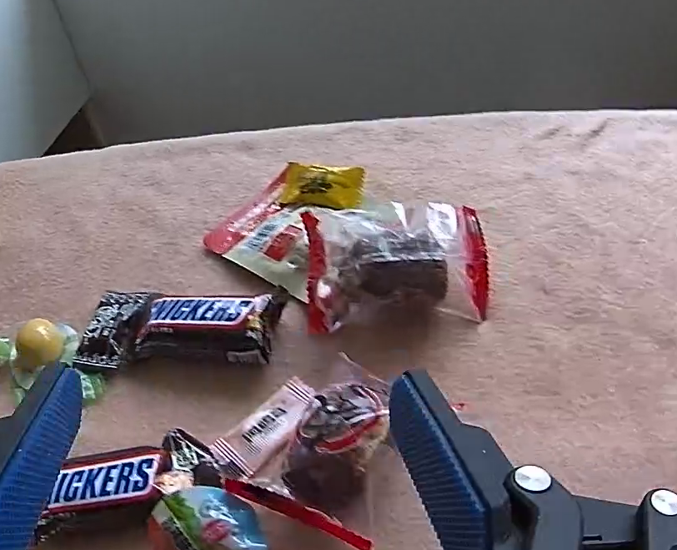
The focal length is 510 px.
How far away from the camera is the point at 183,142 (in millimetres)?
356

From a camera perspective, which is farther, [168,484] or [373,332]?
[373,332]

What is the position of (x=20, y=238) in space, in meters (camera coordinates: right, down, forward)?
(-0.217, -0.023, 0.305)

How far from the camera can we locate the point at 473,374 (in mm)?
205

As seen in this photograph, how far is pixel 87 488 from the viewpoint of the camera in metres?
0.160

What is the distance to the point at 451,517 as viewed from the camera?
0.275ft

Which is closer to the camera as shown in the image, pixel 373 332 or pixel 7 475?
pixel 7 475

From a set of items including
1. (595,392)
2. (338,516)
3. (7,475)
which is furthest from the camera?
(595,392)

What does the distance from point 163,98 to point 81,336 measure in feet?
2.142

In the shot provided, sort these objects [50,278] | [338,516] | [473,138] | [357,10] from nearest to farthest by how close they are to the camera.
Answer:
[338,516] < [50,278] < [473,138] < [357,10]

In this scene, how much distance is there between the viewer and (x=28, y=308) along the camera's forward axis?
257 mm

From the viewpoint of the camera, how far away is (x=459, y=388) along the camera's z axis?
0.201m

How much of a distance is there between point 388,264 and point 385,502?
9.3cm

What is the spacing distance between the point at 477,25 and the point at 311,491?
710 mm

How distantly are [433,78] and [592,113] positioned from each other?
466 mm

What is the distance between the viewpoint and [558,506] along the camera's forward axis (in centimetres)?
7.4

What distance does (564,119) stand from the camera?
0.318 meters

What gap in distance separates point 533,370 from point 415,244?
0.073 meters

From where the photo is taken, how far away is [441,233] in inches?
8.68

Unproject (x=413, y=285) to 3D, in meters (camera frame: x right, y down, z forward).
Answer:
(0.031, 0.004, 0.210)

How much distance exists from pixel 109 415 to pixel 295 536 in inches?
3.97

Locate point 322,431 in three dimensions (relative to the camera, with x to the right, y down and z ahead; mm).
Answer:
(-4, 50, 159)

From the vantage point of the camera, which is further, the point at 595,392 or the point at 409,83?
the point at 409,83
